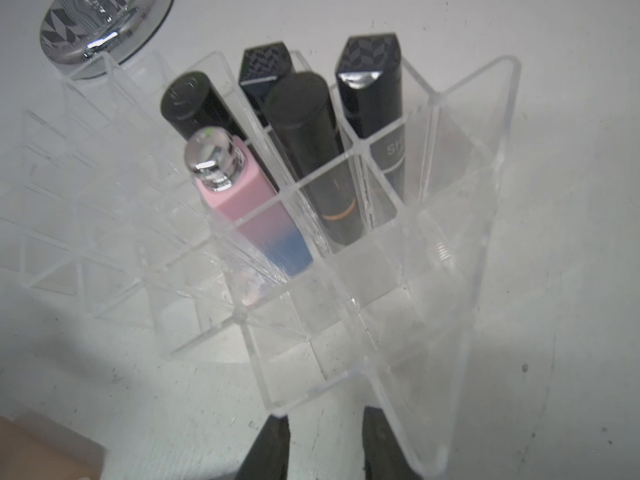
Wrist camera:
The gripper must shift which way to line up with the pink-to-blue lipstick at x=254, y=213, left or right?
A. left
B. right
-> A.
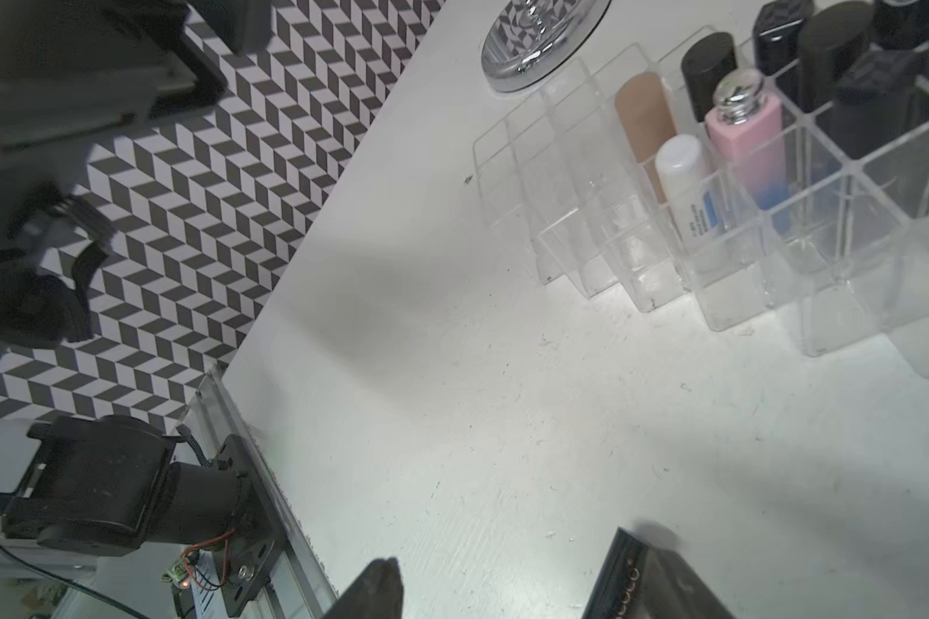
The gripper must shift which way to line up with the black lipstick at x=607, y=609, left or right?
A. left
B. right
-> B.
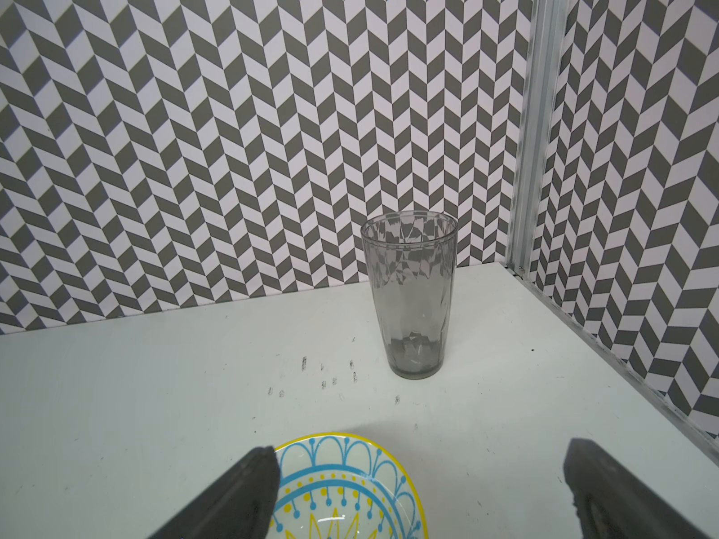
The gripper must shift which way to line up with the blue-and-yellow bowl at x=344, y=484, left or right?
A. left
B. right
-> A.
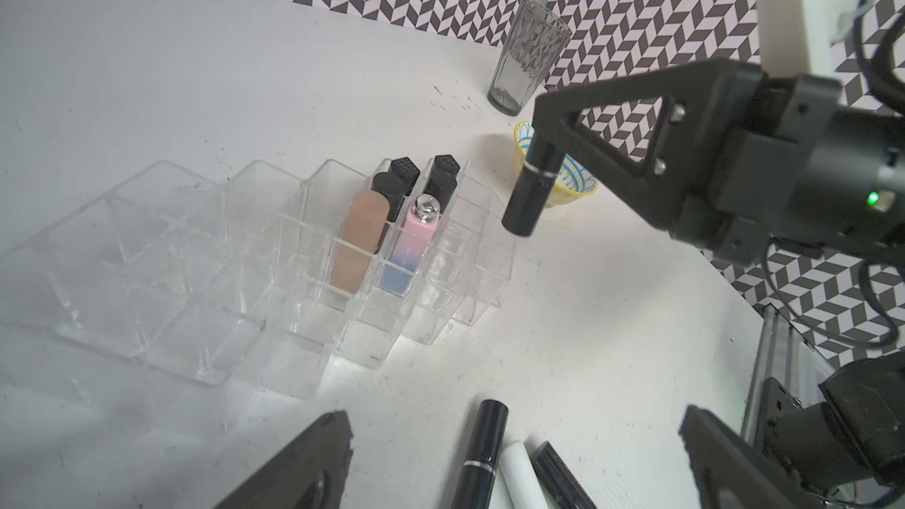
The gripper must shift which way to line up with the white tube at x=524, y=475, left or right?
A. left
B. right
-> B.
